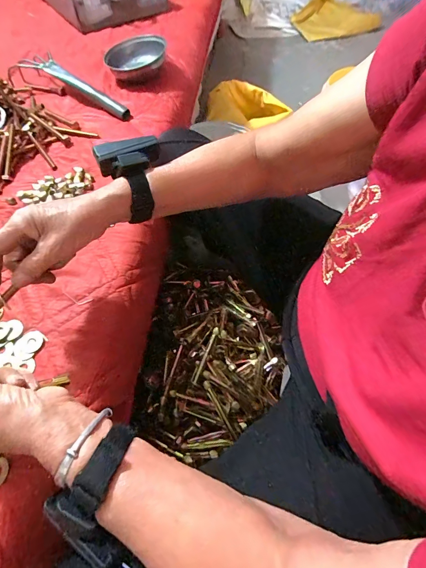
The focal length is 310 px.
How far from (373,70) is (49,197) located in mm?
424

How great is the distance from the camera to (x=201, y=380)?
53.4 centimetres

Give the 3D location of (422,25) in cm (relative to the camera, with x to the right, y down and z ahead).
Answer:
(14.1, -17.7, 21.3)

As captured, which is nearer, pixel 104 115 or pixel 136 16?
pixel 104 115

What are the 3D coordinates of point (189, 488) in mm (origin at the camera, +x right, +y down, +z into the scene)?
(-22, 156, 256)

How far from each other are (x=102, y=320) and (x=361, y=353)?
28.3 cm

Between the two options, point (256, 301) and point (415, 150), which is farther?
point (256, 301)

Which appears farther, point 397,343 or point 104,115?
point 104,115

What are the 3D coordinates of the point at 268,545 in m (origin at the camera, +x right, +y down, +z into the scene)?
(0.034, 0.174, 0.234)

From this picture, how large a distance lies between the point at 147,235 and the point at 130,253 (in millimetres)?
42

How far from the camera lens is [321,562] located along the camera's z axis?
21.1cm

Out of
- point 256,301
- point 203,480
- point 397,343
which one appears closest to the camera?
point 397,343

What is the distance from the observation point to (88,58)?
69.0 centimetres

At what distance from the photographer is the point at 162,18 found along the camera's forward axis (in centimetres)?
82.9

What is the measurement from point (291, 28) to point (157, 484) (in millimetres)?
2363

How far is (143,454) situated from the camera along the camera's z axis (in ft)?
0.874

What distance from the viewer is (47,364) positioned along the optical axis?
1.140 ft

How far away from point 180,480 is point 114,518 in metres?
0.054

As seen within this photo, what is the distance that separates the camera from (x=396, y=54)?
0.743 feet

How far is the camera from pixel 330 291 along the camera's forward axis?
315 mm

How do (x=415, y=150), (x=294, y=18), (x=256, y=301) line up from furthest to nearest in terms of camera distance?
(x=294, y=18), (x=256, y=301), (x=415, y=150)

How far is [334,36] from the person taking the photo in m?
1.802

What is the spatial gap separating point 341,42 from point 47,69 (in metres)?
1.925
